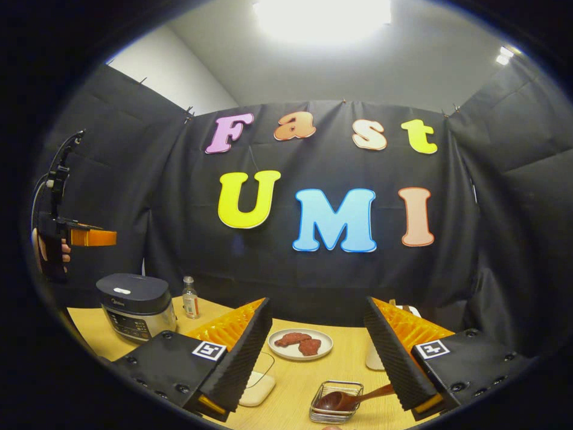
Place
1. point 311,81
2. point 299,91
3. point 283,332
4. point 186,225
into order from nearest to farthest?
point 283,332
point 186,225
point 311,81
point 299,91

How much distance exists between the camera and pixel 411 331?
70 mm

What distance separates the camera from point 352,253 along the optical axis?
0.75m

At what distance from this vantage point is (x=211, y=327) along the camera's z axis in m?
0.09

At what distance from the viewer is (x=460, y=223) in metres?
0.64

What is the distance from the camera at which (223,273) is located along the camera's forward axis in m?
0.86

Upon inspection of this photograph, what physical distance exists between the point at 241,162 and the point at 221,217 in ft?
1.11

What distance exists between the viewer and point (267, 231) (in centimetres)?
85.6

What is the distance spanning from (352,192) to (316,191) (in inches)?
6.29

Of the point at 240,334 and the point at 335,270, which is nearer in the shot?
the point at 240,334

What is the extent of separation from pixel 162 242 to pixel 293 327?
2.822 feet

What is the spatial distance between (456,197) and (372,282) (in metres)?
0.64

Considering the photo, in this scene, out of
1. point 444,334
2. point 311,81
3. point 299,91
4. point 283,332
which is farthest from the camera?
point 299,91

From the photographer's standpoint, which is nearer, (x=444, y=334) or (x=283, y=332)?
(x=444, y=334)

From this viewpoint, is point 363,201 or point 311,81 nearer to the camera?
point 363,201

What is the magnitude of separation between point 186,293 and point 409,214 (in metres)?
1.01

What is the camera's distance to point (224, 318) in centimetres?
10.2

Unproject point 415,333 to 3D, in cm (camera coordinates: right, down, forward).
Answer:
(6.5, 7.3, 6.7)

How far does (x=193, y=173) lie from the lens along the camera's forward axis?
1031mm

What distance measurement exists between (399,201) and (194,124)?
1.44 m

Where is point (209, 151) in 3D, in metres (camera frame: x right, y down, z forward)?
(-0.473, -0.420, 1.034)

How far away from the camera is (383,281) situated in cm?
69.2

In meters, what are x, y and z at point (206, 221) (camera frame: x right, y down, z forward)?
(-0.416, 0.037, 0.935)
